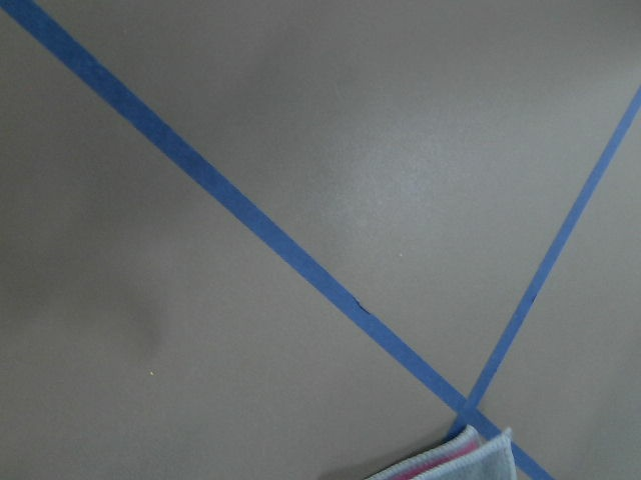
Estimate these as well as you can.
Operator: Say the depth of the spot at pixel <14, 112>. Measure in cm. Digits only.
Robot: 17.4
Operator: Checking: how far is the spot at pixel <53, 31> from my camera right now? Measure in cm. Digits only.
Robot: 17.9
Operator: Quick one: depth of the spot at pixel <9, 433>? Measure in cm. Digits only.
Robot: 17.5
Operator: How far does the spot at pixel <229, 17> lie from the point of view of this shot? Measure in cm. Digits only.
Robot: 20.8
Operator: camera to the spot at pixel <182, 463> distance pls
Measure in cm. Digits only.
Robot: 20.2
